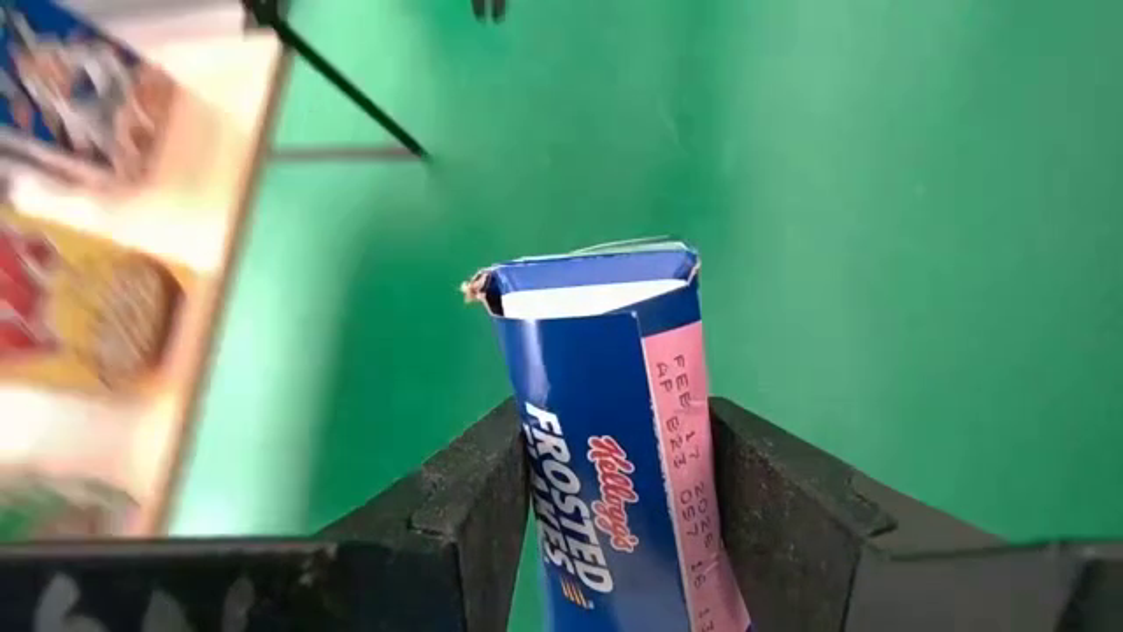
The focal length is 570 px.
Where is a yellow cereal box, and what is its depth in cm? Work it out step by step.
Location: (92, 297)
Endpoints: (50, 384), (97, 237)
Apparent span = sqrt((97 - 50)^2 + (384 - 237)^2) = 154 px
True span: about 7.0 cm
Distance = focal length * true span / apparent span = 570 * 7.0 / 154 = 25.9 cm
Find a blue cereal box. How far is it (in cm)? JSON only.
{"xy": [593, 308], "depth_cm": 8.4}
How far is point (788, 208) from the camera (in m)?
0.373
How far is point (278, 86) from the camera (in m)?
0.335
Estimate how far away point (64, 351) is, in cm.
25.6
